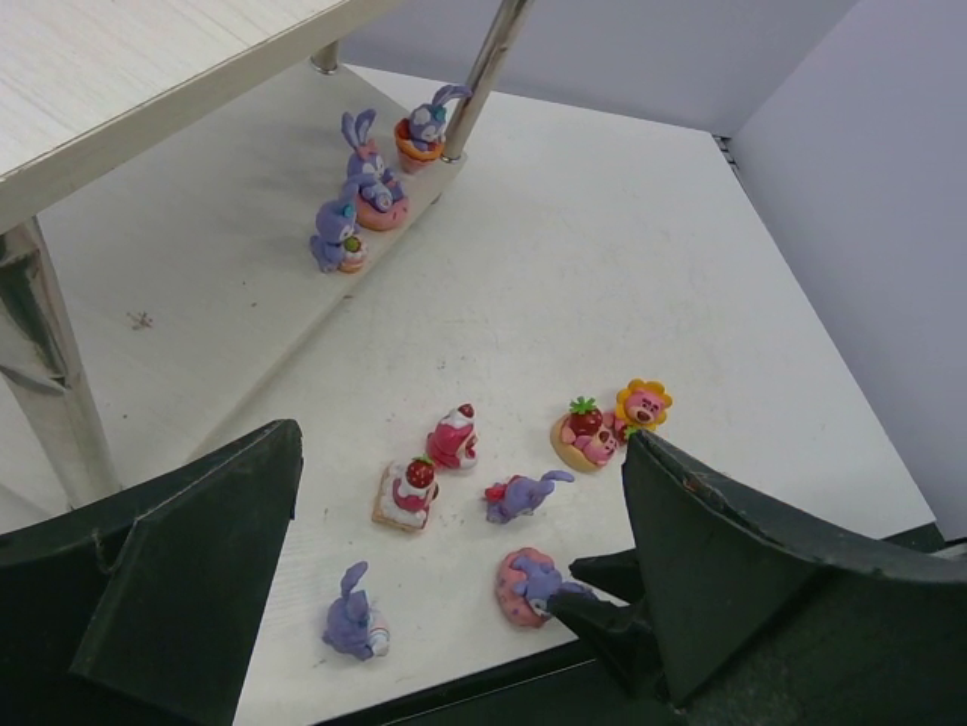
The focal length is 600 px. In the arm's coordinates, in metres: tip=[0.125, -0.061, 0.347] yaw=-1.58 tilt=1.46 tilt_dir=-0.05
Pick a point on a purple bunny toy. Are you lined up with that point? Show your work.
Purple bunny toy: pixel (357, 631)
Where the gripper would land if lowered vertically: (288, 628)
Offset right in the image ≈ 0.038 m
Offset up in the image ≈ -0.006 m
Image right, in the arm's axes = (cos(yaw), sin(yaw)) = (cos(-1.58), sin(-1.58)) = (-0.009, -1.000)
Image up, in the arm's axes = (-sin(yaw), cos(yaw)) = (1.000, -0.009)
Move = offset right * image right + offset up * image up = 0.038 * (-0.009, -1.000) + (-0.006) * (1.000, -0.009) = (-0.006, -0.038) m
Goal = tip + move = (0.125, -0.061) + (-0.006, -0.038) = (0.119, -0.099) m
Length of the move = sqrt((-0.006)^2 + (-0.038)^2) = 0.038 m
Lined up (within 0.02 m)? 0.038 >= 0.02, so no
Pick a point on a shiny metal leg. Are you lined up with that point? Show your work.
Shiny metal leg: pixel (41, 369)
Where the gripper would land if lowered vertically: (288, 628)
Offset right in the image ≈ -0.123 m
Offset up in the image ≈ 0.041 m
Image right, in the arm's axes = (cos(yaw), sin(yaw)) = (cos(-1.58), sin(-1.58)) = (-0.009, -1.000)
Image up, in the arm's axes = (-sin(yaw), cos(yaw)) = (1.000, -0.009)
Move = offset right * image right + offset up * image up = -0.123 * (-0.009, -1.000) + 0.041 * (1.000, -0.009) = (0.042, 0.123) m
Goal = tip + move = (0.125, -0.061) + (0.042, 0.123) = (0.167, 0.062) m
Length of the move = sqrt(0.042^2 + 0.123^2) = 0.130 m
Lined up (within 0.02 m)? 0.130 >= 0.02, so no
